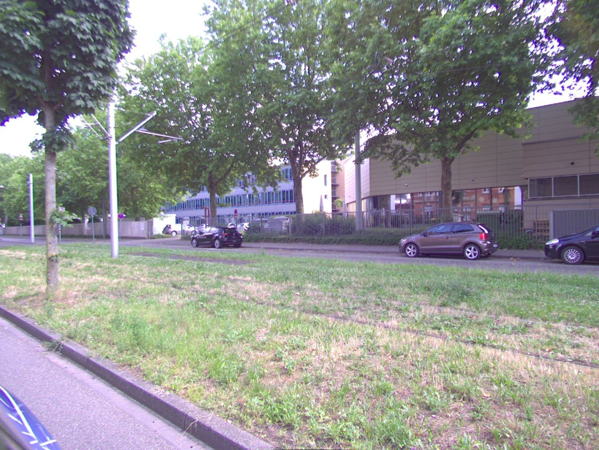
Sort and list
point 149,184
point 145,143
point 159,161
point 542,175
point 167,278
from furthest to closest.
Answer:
point 149,184
point 159,161
point 145,143
point 542,175
point 167,278

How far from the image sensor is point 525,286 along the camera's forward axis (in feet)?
23.9

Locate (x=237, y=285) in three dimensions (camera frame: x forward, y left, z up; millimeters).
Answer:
(8861, 1460, -1377)

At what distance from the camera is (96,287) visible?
9.05m

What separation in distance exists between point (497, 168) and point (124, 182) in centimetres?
3624

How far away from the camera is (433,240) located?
14809 mm

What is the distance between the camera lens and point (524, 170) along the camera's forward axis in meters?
23.0

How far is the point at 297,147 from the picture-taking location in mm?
28172

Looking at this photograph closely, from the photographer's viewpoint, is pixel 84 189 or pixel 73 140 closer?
pixel 73 140

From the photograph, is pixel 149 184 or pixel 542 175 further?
pixel 149 184

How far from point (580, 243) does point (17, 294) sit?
15195 millimetres

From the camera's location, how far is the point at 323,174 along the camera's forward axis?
5956cm

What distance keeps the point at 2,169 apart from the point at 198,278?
91593 mm

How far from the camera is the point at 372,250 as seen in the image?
19456 mm

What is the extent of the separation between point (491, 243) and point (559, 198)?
7537 millimetres

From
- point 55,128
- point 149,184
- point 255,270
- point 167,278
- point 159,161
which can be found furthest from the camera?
point 149,184

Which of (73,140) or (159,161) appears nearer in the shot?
(73,140)

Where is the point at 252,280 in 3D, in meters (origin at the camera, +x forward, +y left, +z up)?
(9.40, 1.18, -1.34)

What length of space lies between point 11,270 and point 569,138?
24.4 m

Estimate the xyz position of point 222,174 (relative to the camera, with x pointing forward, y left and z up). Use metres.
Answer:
(37.60, 7.70, 4.91)

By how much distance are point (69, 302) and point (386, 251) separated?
47.2ft

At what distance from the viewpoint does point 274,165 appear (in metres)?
30.3

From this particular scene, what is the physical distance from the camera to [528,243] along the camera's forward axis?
53.3ft
